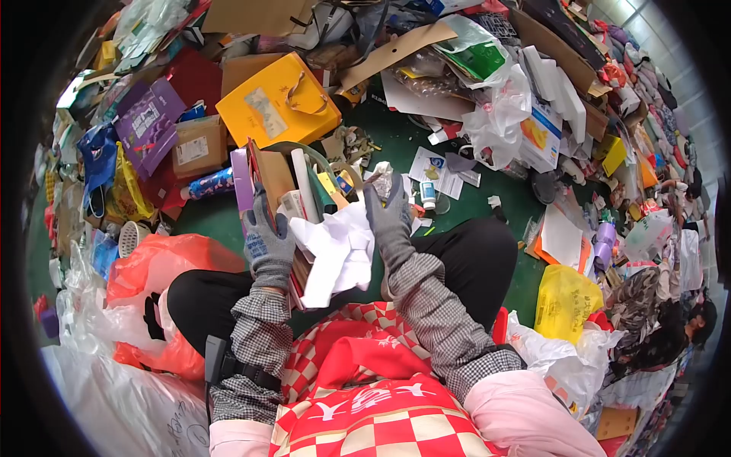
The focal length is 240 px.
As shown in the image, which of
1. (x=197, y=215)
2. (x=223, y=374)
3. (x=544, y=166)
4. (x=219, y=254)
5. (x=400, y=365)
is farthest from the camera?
(x=544, y=166)

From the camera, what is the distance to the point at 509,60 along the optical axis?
1.873 ft

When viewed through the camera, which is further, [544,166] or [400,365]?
[544,166]

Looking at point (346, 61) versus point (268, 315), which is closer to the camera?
point (268, 315)

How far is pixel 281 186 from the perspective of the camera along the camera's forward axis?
0.466 meters

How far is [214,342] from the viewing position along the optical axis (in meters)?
0.228

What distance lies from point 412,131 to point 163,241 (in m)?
0.918

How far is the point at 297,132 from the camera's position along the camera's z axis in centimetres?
68.2

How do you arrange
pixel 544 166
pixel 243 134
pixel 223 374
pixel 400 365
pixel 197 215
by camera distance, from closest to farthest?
1. pixel 223 374
2. pixel 400 365
3. pixel 243 134
4. pixel 197 215
5. pixel 544 166

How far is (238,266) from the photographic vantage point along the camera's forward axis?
1.449 feet

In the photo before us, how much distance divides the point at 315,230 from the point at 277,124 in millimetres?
488

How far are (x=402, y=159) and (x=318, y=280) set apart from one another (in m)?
0.658

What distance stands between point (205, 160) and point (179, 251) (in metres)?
0.439

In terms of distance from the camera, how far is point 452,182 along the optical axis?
2.800ft

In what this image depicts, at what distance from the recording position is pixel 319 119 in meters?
0.694

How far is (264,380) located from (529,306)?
1.017 m

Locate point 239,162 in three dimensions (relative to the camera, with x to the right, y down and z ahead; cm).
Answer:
(-28.0, -13.9, 39.3)

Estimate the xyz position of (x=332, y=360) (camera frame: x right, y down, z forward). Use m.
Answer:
(-0.073, 0.200, 0.320)

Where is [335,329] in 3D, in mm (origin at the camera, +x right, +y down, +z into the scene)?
(-85, 187, 414)

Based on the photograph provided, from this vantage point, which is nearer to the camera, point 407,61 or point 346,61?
point 407,61

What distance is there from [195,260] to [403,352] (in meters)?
0.471

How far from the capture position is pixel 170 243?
37.1cm

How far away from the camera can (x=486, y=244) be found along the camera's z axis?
36.4cm
